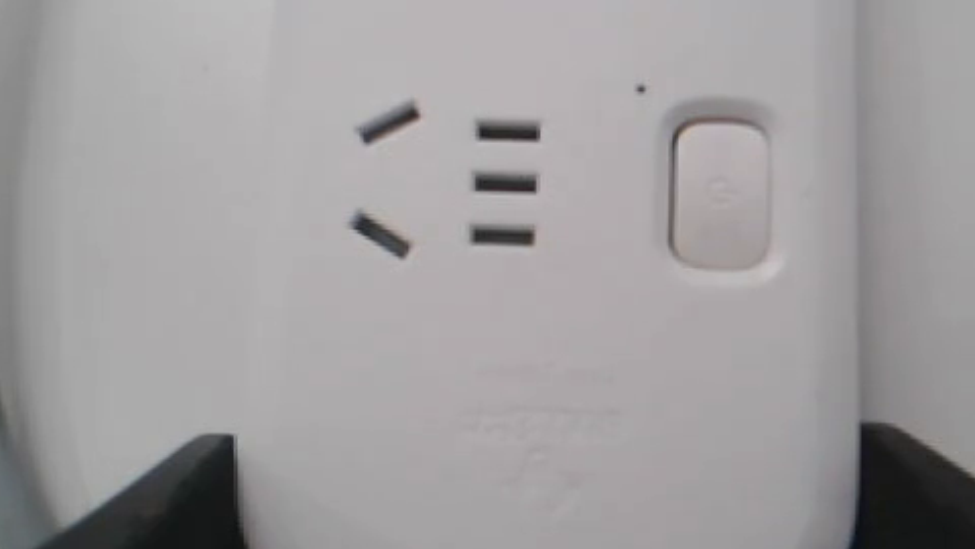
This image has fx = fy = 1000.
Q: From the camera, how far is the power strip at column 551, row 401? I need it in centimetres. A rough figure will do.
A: Close to 11 centimetres.
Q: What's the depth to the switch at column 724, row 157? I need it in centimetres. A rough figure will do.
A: It's roughly 11 centimetres from the lens.
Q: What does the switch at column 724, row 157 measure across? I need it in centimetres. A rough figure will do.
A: Just about 1 centimetre.
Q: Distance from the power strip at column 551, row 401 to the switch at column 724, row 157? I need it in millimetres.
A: 34 millimetres or so.
